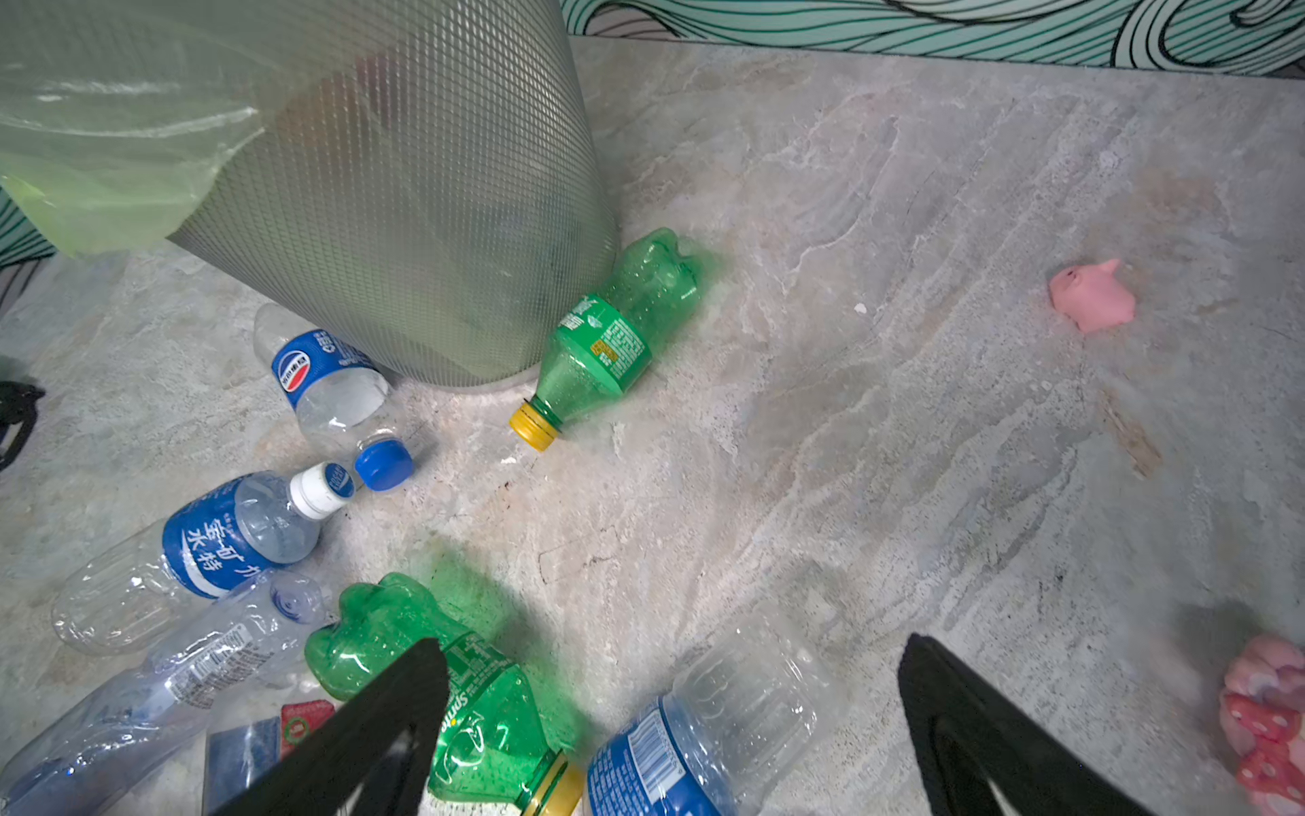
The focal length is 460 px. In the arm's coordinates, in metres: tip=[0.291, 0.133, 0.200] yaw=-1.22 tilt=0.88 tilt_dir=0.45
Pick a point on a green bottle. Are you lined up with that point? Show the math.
Green bottle: at (622, 321)
Going straight down, the gripper lands at: (707, 630)
Error right in the picture ≈ -0.043 m
Error up in the picture ≈ 0.167 m
Picture right, in the arm's axes = (cos(yaw), sin(yaw)) = (cos(-1.22), sin(-1.22)) = (0.344, -0.939)
Picture up, in the arm's axes = (-sin(yaw), cos(yaw)) = (0.939, 0.344)
Move = error right * picture right + error up * picture up = -0.043 * (0.344, -0.939) + 0.167 * (0.939, 0.344) = (0.142, 0.098) m
New position = tip + move = (0.291, 0.133) + (0.142, 0.098) = (0.433, 0.231) m
Distance to move = sqrt(0.142^2 + 0.098^2) = 0.173 m
Lined up (within 0.02 m)? 0.173 >= 0.02, so no
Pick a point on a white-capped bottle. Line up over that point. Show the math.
White-capped bottle: at (251, 528)
Going straight down, the gripper lands at: (707, 630)
Error right in the picture ≈ -0.270 m
Error up in the picture ≈ 0.055 m
Picture right, in the arm's axes = (cos(yaw), sin(yaw)) = (cos(-1.22), sin(-1.22)) = (0.344, -0.939)
Picture up, in the arm's axes = (-sin(yaw), cos(yaw)) = (0.939, 0.344)
Move = error right * picture right + error up * picture up = -0.270 * (0.344, -0.939) + 0.055 * (0.939, 0.344) = (-0.041, 0.272) m
New position = tip + move = (0.291, 0.133) + (-0.041, 0.272) = (0.250, 0.405) m
Distance to move = sqrt((-0.041)^2 + 0.272^2) = 0.275 m
Lined up already (within 0.02 m)? 0.275 >= 0.02, so no
